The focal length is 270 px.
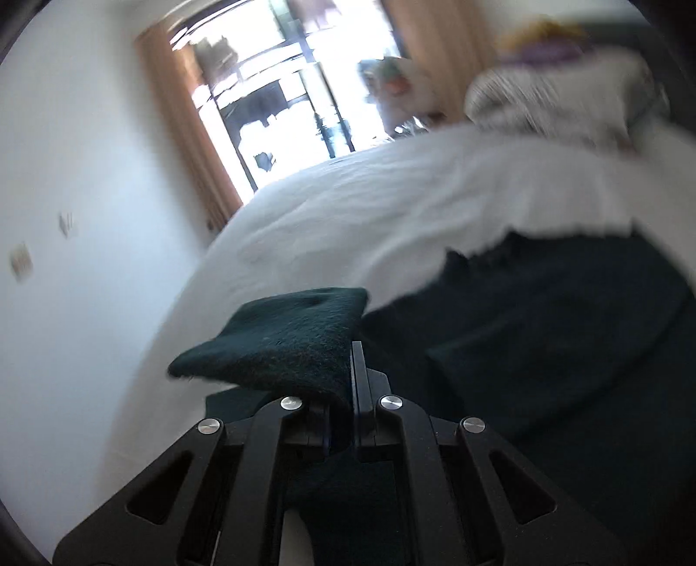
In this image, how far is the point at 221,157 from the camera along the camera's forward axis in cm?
168.8

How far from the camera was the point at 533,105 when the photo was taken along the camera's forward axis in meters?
0.67

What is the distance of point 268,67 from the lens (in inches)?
67.90

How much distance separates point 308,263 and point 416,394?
217mm

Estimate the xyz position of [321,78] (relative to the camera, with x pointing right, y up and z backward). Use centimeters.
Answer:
(-15.5, 167.8, -175.8)

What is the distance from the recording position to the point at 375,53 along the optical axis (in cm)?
161.9

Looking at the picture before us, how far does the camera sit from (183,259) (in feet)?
4.45

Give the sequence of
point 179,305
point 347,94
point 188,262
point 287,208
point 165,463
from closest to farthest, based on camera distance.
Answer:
point 165,463 → point 179,305 → point 287,208 → point 188,262 → point 347,94

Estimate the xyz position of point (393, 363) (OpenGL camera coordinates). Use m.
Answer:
(0.033, -0.051, -0.155)

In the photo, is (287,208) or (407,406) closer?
(407,406)

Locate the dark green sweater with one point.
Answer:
(279, 344)

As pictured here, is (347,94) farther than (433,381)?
Yes

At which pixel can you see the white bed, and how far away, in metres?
[348,218], 0.410 metres

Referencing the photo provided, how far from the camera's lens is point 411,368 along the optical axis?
0.15 meters

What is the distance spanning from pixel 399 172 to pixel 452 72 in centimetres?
178.2

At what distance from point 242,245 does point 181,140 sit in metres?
1.72

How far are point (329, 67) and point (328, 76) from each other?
0.09 metres

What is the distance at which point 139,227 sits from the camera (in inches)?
39.89

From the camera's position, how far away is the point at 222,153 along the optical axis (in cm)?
169.7
